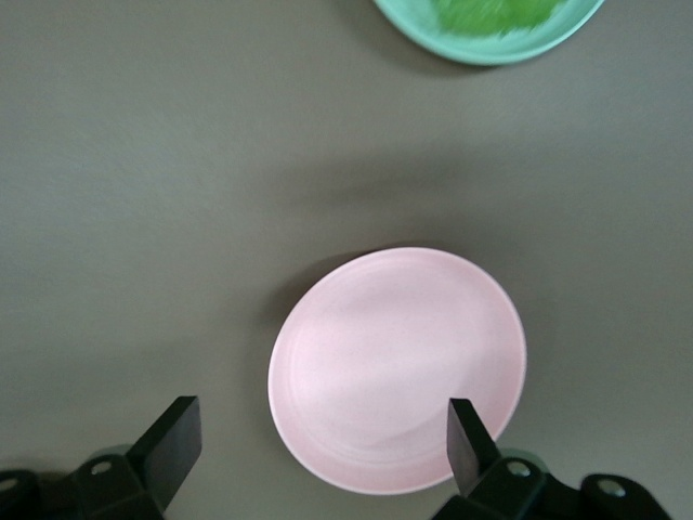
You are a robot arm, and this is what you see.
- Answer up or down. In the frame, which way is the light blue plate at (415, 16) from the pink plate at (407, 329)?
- Up.
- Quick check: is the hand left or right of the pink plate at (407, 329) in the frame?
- Left.
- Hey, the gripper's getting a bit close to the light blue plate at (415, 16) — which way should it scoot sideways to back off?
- Left.
